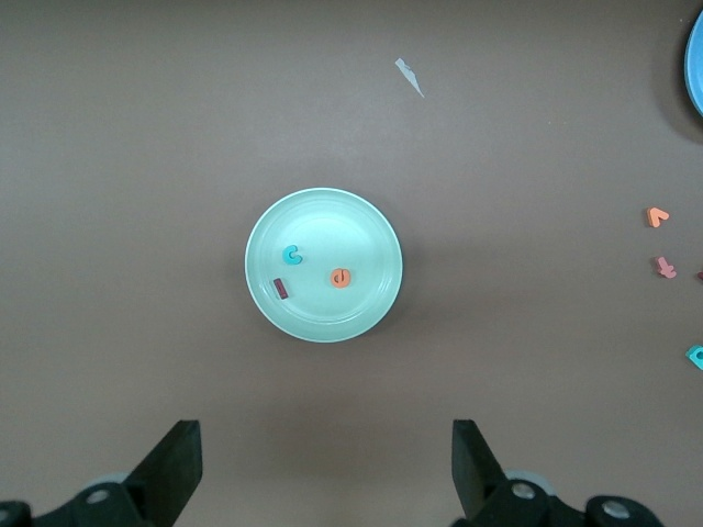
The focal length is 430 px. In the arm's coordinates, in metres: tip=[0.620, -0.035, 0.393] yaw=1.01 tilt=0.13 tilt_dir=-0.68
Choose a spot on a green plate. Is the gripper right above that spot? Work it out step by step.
Green plate: at (323, 244)
Going straight down, the gripper lands at: (351, 250)
Gap right in the picture ≈ -0.036 m
Gap up in the picture ≈ 0.008 m
Picture right, in the arm's axes = (cos(yaw), sin(yaw)) = (cos(1.01), sin(1.01)) = (0.532, 0.847)
Picture up, in the arm's axes = (-sin(yaw), cos(yaw)) = (-0.847, 0.532)
Move = gap right × picture right + gap up × picture up = -0.036 × (0.532, 0.847) + 0.008 × (-0.847, 0.532) = (-0.026, -0.026) m
New position = tip + move = (0.620, -0.035) + (-0.026, -0.026) = (0.594, -0.061) m
Distance to move = √((-0.026)² + (-0.026)²) = 0.037 m
Lined up (within 0.02 m)? 0.037 ≥ 0.02, so no
